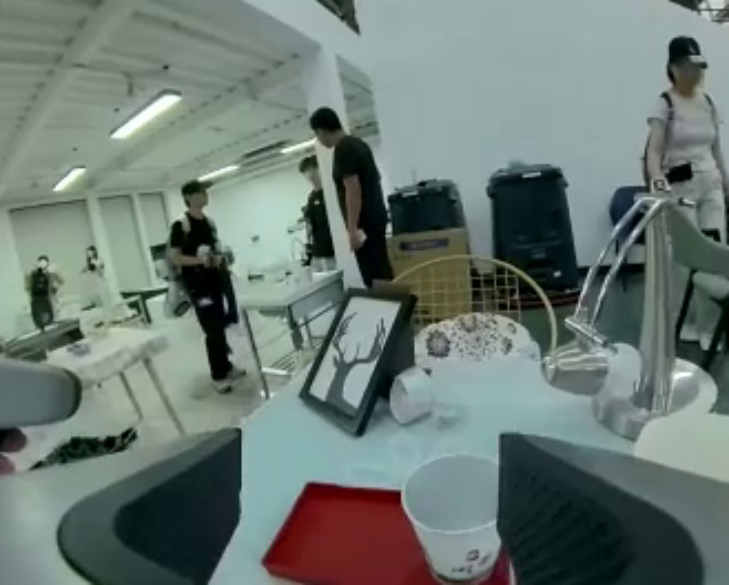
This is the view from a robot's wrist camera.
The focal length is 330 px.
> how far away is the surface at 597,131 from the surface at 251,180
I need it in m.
4.95 metres
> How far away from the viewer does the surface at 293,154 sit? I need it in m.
4.92 metres
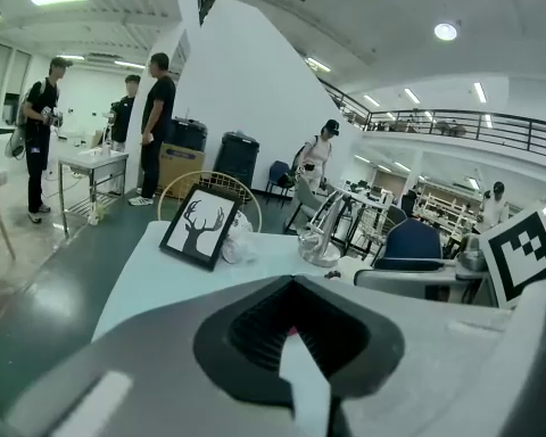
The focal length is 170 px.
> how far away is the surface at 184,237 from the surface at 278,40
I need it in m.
3.67 metres
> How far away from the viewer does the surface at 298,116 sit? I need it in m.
2.89 metres
